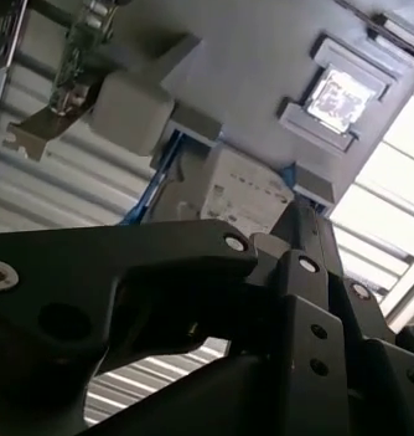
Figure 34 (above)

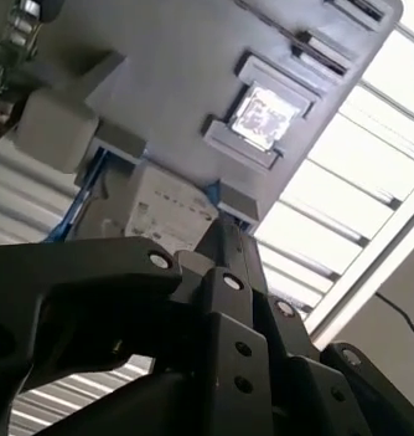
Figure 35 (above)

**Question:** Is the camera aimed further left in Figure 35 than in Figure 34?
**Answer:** no

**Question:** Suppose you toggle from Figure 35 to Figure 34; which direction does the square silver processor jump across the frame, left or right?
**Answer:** right

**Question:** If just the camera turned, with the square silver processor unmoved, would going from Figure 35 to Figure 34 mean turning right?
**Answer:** no

